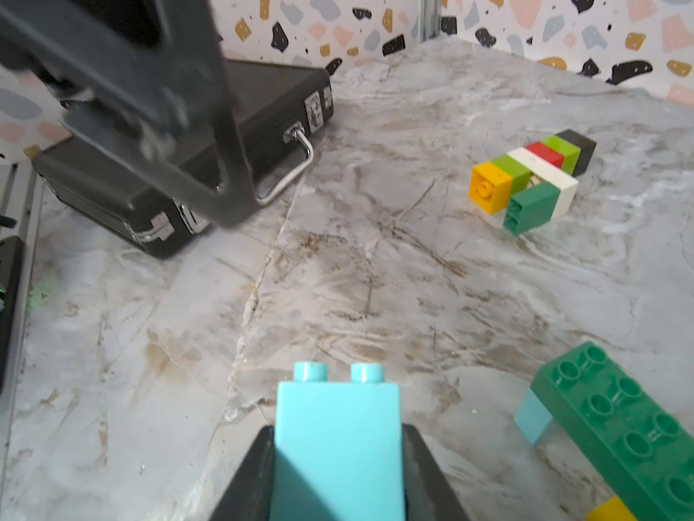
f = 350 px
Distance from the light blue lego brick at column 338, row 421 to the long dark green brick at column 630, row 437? Roughly 0.135 metres.
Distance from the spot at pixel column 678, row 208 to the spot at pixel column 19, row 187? Roughly 0.741 metres.
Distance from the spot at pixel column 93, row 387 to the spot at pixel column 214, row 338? Roughly 0.088 metres.
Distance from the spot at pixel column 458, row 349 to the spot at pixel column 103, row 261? Roughly 0.336 metres.
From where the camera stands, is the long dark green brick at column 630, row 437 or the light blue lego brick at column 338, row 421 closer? The light blue lego brick.
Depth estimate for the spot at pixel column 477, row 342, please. Roughly 0.246 metres.
